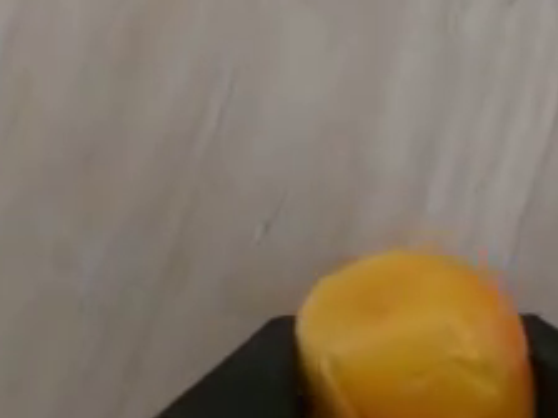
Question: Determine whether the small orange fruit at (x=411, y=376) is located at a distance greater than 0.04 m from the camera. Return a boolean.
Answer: true

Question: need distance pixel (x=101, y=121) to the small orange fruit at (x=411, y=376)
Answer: 0.059 m

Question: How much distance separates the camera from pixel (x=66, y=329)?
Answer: 0.116 m

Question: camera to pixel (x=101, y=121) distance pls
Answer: 0.117 m

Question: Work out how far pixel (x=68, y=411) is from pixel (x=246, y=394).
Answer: 0.045 m

